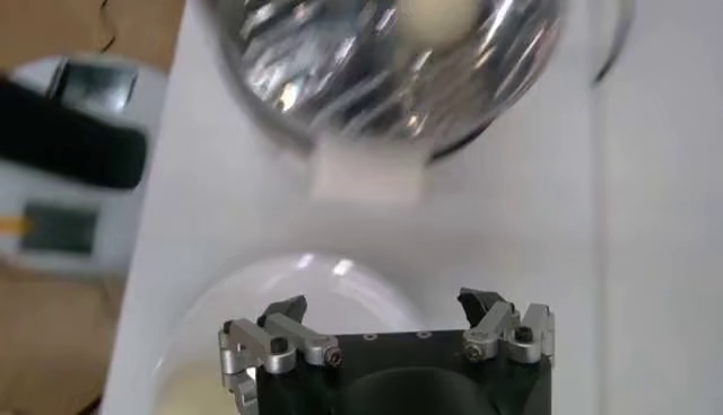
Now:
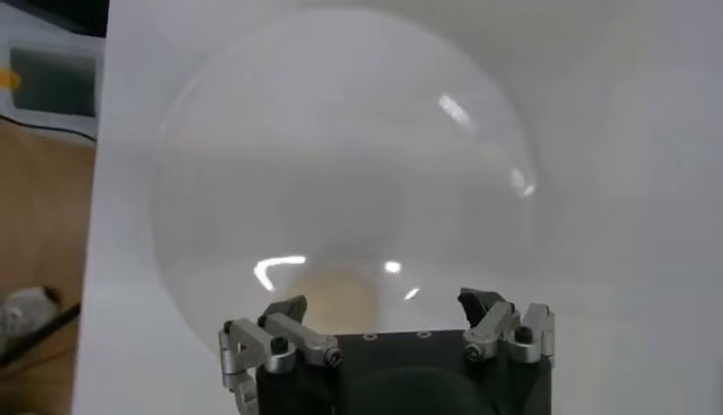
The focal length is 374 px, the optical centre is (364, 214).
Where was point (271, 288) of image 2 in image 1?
out of view
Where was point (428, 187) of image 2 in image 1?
hidden
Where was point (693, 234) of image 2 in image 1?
[560, 396]
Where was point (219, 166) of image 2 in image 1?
[199, 365]
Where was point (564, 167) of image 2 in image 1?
hidden
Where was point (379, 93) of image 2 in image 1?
[318, 306]
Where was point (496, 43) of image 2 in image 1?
[403, 263]
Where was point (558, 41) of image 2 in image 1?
[448, 259]
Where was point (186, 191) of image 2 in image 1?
[172, 385]
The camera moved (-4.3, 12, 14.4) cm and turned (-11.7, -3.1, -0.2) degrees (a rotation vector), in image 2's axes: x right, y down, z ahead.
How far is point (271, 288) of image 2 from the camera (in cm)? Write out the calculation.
Match in image 1: out of view, so can't triangulate
Estimated depth ≈ 32.0 cm
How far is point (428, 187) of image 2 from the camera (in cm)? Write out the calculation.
Match in image 1: hidden, so can't triangulate
Estimated depth ≈ 32.8 cm
